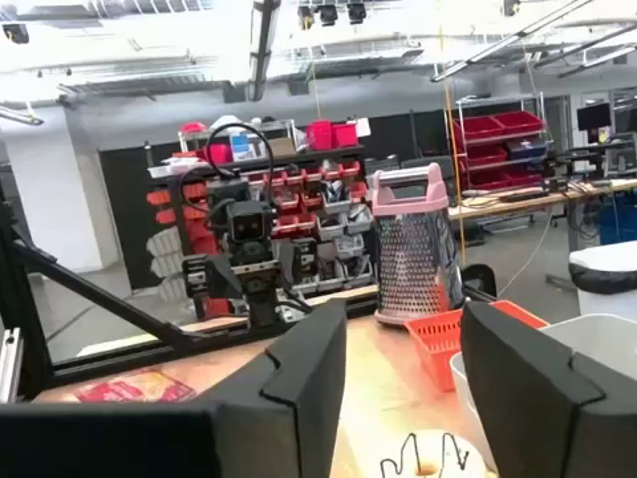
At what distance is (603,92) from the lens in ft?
15.55

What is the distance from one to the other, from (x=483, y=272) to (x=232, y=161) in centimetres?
191.3

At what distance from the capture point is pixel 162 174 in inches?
107.96

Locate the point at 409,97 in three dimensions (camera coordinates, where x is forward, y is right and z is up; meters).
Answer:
(4.939, 1.066, 1.646)

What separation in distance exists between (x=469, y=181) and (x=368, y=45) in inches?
77.24

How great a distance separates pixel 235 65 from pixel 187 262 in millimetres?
4518

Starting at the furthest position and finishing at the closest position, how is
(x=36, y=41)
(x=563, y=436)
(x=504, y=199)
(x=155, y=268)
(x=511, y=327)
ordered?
(x=36, y=41), (x=155, y=268), (x=504, y=199), (x=511, y=327), (x=563, y=436)

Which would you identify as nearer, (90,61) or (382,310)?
(382,310)

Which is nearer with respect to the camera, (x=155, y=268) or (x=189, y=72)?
(x=155, y=268)

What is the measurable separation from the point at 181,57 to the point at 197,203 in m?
2.52

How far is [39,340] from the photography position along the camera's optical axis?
0.73 meters

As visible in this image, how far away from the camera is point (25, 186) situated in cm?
497.6

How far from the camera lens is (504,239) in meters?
4.62

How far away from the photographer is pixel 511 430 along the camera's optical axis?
0.07 meters

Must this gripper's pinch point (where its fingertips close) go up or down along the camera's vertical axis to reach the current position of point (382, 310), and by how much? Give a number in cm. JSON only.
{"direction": "down", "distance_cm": 10.2}

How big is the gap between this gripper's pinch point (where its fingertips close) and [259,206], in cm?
51.6

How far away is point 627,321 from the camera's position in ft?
1.28

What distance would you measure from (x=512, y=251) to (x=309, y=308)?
12.557ft

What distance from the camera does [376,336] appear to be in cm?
70.2

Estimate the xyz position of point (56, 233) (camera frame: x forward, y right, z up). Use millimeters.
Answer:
(5044, -2888, 65)

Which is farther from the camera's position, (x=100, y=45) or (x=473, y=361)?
(x=100, y=45)

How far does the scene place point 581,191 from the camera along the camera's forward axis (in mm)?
2431

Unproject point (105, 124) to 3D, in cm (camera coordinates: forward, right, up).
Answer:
(498.9, -233.8, 126.9)

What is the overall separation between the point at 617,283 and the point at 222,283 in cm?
154.7

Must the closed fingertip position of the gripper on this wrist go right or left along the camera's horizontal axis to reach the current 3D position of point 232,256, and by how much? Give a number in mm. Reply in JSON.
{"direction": "left", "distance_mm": 136}

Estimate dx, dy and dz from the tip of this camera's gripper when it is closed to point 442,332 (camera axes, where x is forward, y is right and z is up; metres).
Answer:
(0.470, 0.150, -0.110)

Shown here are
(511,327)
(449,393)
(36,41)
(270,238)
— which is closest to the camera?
(511,327)
